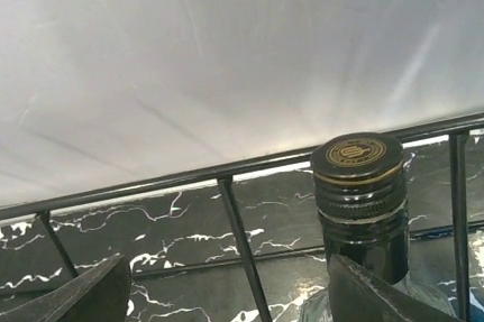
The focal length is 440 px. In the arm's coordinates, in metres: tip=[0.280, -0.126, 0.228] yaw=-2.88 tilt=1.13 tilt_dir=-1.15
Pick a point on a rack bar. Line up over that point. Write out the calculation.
Rack bar: pixel (226, 183)
Spot straight below the gripper: (316, 299)
Gap right in the picture ≈ -0.005 m
Gap up in the picture ≈ 0.035 m
Picture right, in the arm's axes = (cos(yaw), sin(yaw)) = (cos(-2.88), sin(-2.88)) = (-0.966, -0.259)
Picture up, in the arm's axes = (-sin(yaw), cos(yaw)) = (0.259, -0.966)
Move = gap right * picture right + gap up * picture up = -0.005 * (-0.966, -0.259) + 0.035 * (0.259, -0.966) = (0.014, -0.033) m
Goal = tip + move = (0.280, -0.126) + (0.014, -0.033) = (0.294, -0.159) m
Length of the move = sqrt(0.014^2 + (-0.033)^2) = 0.036 m
Lined up before moving (within 0.02 m)? 0.036 >= 0.02, so no
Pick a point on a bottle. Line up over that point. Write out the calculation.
Bottle: pixel (358, 169)
Spot straight below the gripper: (316, 299)
Gap right in the picture ≈ 0.045 m
Gap up in the picture ≈ 0.022 m
Picture right, in the arm's axes = (cos(yaw), sin(yaw)) = (cos(-2.88), sin(-2.88)) = (-0.966, -0.259)
Picture up, in the arm's axes = (-sin(yaw), cos(yaw)) = (0.259, -0.966)
Move = gap right * picture right + gap up * picture up = 0.045 * (-0.966, -0.259) + 0.022 * (0.259, -0.966) = (-0.038, -0.033) m
Goal = tip + move = (0.280, -0.126) + (-0.038, -0.033) = (0.242, -0.159) m
Length of the move = sqrt((-0.038)^2 + (-0.033)^2) = 0.050 m
Lined up before moving (within 0.02 m)? 0.050 >= 0.02, so no
